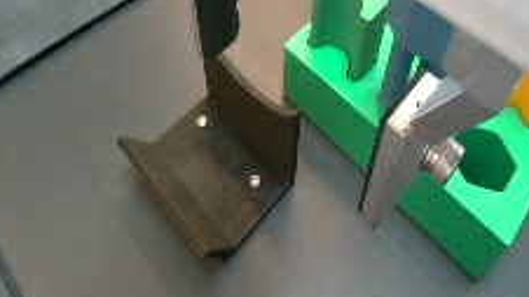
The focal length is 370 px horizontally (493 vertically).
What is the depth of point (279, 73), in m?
0.408
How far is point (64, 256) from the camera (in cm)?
31.2
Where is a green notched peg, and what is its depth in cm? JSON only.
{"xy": [347, 12], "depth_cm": 32.6}
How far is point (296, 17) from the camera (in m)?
0.448
